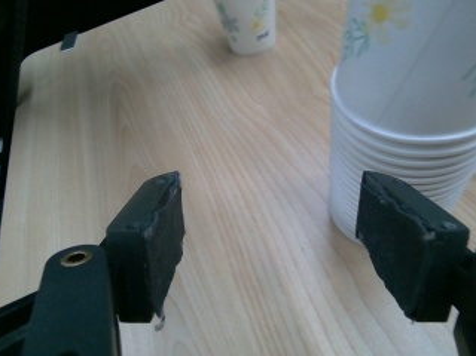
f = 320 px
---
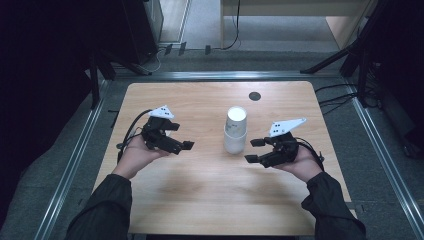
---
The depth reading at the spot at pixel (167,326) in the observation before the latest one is 20 cm.
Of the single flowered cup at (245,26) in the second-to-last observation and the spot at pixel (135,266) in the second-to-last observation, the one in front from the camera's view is the spot at pixel (135,266) in the second-to-last observation.
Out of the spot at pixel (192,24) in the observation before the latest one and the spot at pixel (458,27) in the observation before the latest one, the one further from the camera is the spot at pixel (192,24) in the observation before the latest one.
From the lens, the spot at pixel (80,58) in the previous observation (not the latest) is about 44 cm away.
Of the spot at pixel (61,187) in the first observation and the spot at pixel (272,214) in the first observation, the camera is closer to the spot at pixel (272,214) in the first observation.
